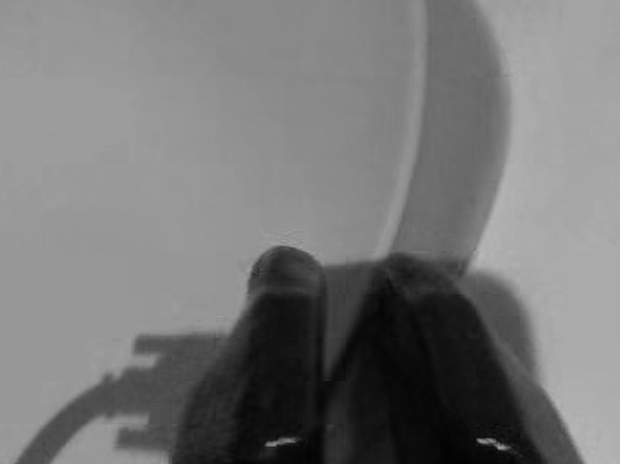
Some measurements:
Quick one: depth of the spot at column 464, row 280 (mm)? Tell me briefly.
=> 107 mm or so.
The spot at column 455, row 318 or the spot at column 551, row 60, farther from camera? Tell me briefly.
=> Looks like the spot at column 551, row 60.
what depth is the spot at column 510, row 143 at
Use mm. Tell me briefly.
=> About 117 mm.
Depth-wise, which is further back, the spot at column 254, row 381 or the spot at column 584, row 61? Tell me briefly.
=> The spot at column 584, row 61 lies farther out.
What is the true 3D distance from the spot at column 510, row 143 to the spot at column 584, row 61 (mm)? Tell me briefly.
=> Looks like 27 mm.
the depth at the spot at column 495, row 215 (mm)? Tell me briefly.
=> It's 112 mm away.
